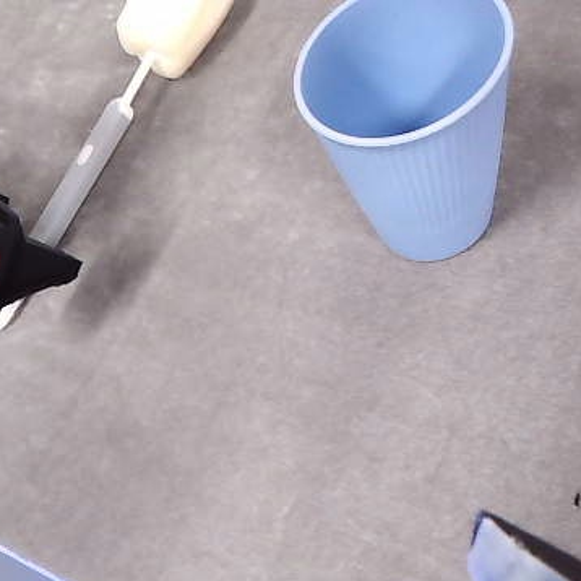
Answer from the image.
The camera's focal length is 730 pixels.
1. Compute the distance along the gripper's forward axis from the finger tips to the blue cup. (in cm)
23.7 cm
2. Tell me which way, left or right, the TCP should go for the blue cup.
right
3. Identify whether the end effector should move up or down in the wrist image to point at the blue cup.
up
